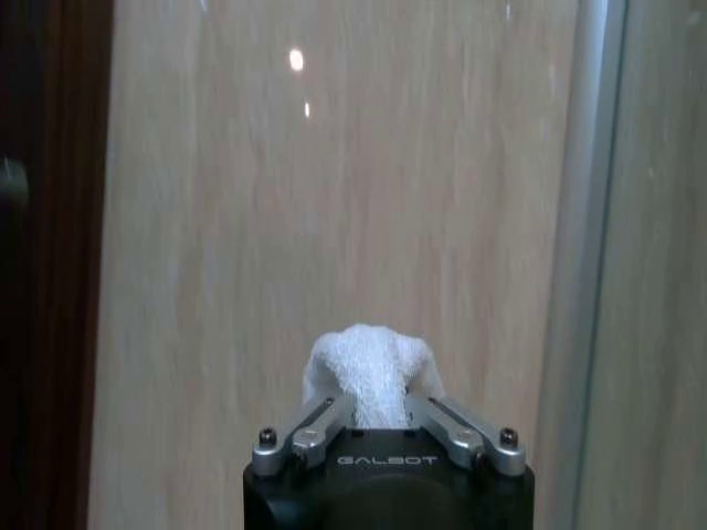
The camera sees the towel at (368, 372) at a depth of 6.8 in.
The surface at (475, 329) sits 16.4 in from the camera.
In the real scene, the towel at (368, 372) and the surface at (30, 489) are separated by 15.5 in, point to point.
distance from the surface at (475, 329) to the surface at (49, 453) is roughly 17.8 in
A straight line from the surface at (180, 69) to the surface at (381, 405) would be 14.2 in long.
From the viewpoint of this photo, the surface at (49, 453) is 13.8 in away.
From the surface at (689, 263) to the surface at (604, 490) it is 9.2 in.
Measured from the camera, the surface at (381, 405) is 6.4 in away.
